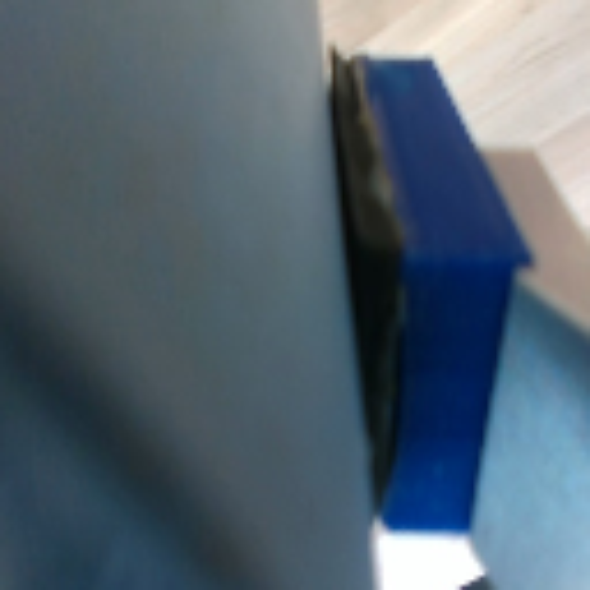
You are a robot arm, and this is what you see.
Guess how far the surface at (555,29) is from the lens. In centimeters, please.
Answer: Roughly 33.8 cm.
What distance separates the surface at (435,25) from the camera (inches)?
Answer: The camera is 12.8 in from the surface at (435,25).
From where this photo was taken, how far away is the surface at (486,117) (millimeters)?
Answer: Around 358 mm.
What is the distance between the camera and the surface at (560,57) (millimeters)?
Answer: 347 mm or so.
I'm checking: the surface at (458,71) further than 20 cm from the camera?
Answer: Yes.
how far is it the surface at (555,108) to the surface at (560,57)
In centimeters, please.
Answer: Straight line: 2.5 cm.
